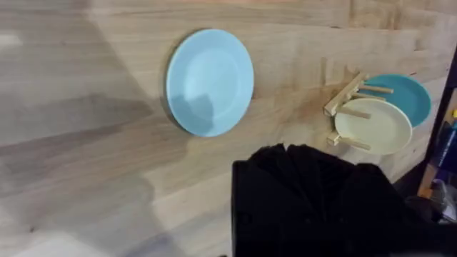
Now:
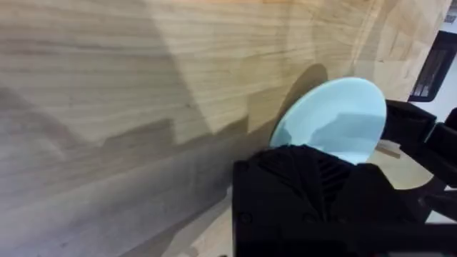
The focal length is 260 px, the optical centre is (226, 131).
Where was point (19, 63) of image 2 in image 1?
out of view
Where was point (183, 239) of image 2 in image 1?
[94, 147]
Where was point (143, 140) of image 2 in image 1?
[31, 62]
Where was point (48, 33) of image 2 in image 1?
out of view
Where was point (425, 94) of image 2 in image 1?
out of view
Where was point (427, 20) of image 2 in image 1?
out of view
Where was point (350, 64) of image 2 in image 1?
[271, 28]
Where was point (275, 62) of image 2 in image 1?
[148, 20]
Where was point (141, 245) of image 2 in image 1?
[52, 138]
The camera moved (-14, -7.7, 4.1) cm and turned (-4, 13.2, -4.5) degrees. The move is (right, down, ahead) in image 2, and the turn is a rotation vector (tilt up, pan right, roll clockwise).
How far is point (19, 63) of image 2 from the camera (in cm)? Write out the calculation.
Match in image 1: out of view, so can't triangulate
Depth ≈ 6.6 cm
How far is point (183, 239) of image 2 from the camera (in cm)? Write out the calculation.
Match in image 1: (94, 147)
Lens distortion: small
Without the rotation = (94, 147) rotated by (4, -13.2, 4.5) degrees = (7, 115)
Parallax in x = 7 - 183 = -176 px
Pixels from centre = 7 - 226 = -219 px
Depth = (focal length * move right - pixels from centre * move ahead) / parallax = (260 * (-14) - (-219) * 4.1) / (-176) = (-3640 - (-897.9)) / (-176) = -2742.1 / (-176) = 15.6 cm
